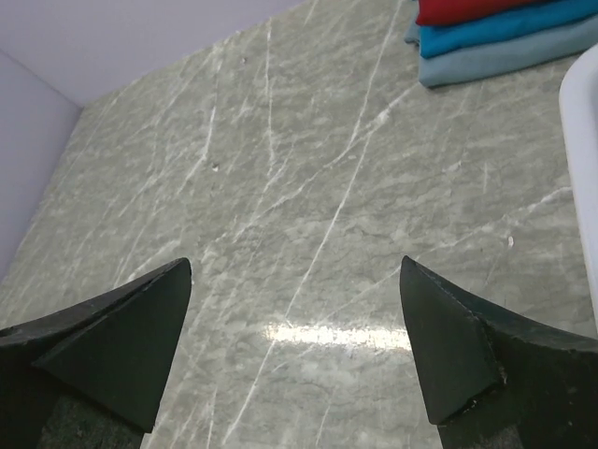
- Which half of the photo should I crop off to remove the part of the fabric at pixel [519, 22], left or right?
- right
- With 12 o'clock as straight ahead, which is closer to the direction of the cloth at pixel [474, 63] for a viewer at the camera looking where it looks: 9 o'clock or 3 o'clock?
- 3 o'clock
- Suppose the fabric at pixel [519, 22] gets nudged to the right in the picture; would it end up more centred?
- no
